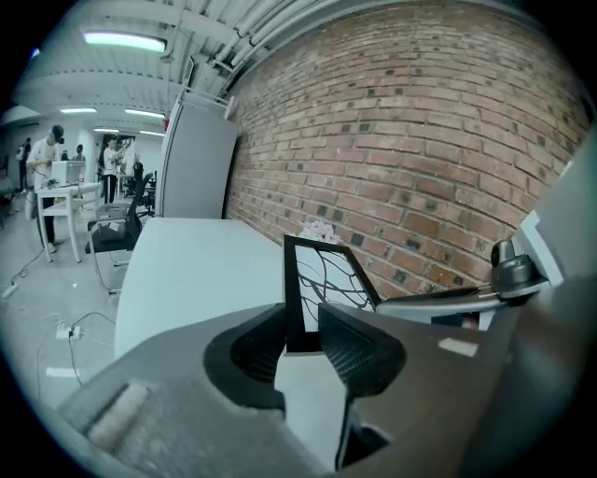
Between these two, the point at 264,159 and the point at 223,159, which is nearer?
the point at 264,159

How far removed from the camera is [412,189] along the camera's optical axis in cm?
34.3

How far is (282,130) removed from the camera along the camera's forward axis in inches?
27.66

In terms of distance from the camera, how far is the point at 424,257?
329 mm

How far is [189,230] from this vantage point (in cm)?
57.3

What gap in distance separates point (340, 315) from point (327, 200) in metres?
0.51

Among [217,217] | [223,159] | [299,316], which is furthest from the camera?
[217,217]

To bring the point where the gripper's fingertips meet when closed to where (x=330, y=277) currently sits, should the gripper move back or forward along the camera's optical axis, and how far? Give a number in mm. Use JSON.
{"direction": "forward", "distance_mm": 35}

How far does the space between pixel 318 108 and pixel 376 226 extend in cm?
60.9

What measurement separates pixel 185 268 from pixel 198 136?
3.313 feet

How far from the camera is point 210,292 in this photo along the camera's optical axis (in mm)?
284

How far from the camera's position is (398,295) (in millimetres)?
375

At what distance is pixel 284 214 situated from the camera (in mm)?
706

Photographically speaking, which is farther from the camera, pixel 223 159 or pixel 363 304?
pixel 223 159

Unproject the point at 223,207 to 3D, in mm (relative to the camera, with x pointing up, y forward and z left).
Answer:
(283, 1283, 762)

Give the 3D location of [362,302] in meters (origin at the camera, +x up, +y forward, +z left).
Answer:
(-0.068, 0.129, -0.063)

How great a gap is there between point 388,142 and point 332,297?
0.51 meters

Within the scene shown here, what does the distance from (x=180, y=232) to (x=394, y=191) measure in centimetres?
84.4

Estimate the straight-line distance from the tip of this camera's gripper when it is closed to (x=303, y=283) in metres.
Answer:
0.02

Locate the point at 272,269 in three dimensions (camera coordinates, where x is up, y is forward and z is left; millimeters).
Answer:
(-114, 471, 94)

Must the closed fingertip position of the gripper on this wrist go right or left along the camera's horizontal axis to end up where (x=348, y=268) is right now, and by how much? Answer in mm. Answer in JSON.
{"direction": "right", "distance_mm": 49}

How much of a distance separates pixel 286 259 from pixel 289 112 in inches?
35.37

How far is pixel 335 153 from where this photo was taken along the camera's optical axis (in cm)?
50.4

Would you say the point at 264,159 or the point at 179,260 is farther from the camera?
the point at 264,159

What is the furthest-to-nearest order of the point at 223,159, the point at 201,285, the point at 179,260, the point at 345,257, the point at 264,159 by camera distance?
1. the point at 223,159
2. the point at 264,159
3. the point at 179,260
4. the point at 201,285
5. the point at 345,257

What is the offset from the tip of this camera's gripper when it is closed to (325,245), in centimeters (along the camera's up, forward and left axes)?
(4.2, 7.2, -2.4)

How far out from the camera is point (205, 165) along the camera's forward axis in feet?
2.93
